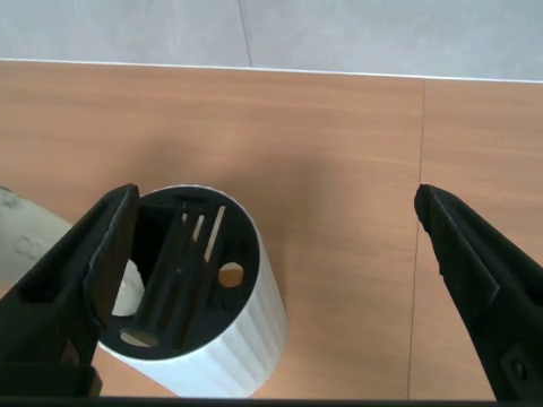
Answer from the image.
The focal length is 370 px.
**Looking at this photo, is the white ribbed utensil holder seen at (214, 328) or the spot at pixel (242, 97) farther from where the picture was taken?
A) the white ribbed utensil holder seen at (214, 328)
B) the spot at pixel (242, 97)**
B

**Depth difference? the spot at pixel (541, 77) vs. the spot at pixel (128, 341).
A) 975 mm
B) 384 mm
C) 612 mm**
B

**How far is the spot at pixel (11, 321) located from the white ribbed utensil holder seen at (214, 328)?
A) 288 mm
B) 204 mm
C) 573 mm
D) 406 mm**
B

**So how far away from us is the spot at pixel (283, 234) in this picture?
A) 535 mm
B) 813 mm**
A

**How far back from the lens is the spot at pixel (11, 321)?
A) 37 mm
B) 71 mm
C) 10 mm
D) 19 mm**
B

